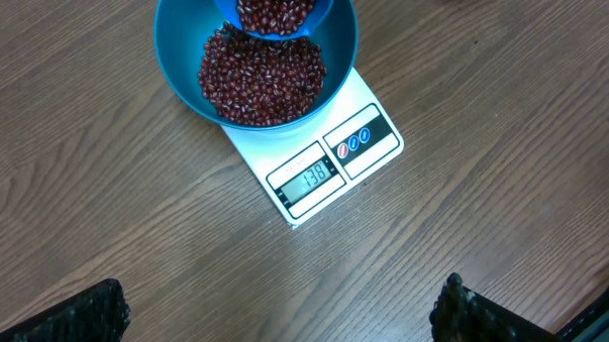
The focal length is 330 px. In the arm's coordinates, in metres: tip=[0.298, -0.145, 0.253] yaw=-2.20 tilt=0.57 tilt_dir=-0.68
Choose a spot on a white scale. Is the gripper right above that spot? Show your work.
White scale: pixel (313, 157)
Going straight down, the gripper lands at: (277, 240)
Offset right in the image ≈ 0.037 m
Offset up in the image ≈ 0.087 m
Image right, in the arm's axes = (cos(yaw), sin(yaw)) = (cos(-2.20), sin(-2.20)) = (-0.589, -0.808)
Image up, in the arm's axes = (-sin(yaw), cos(yaw)) = (0.808, -0.589)
Move = offset right * image right + offset up * image up = 0.037 * (-0.589, -0.808) + 0.087 * (0.808, -0.589) = (0.049, -0.081) m
Target = tip + move = (0.298, -0.145) + (0.049, -0.081) = (0.347, -0.226) m
Length of the move = sqrt(0.049^2 + (-0.081)^2) = 0.095 m
Lined up (within 0.02 m)? 0.095 >= 0.02, so no
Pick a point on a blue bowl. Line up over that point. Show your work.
Blue bowl: pixel (188, 18)
Going straight down, the gripper lands at: (277, 240)
Offset right in the image ≈ -0.086 m
Offset up in the image ≈ 0.207 m
Image right, in the arm's axes = (cos(yaw), sin(yaw)) = (cos(-2.20), sin(-2.20)) = (-0.589, -0.808)
Image up, in the arm's axes = (-sin(yaw), cos(yaw)) = (0.808, -0.589)
Move = offset right * image right + offset up * image up = -0.086 * (-0.589, -0.808) + 0.207 * (0.808, -0.589) = (0.218, -0.052) m
Target = tip + move = (0.298, -0.145) + (0.218, -0.052) = (0.516, -0.197) m
Length of the move = sqrt(0.218^2 + (-0.052)^2) = 0.224 m
Already lined up (within 0.02 m)? 0.224 >= 0.02, so no
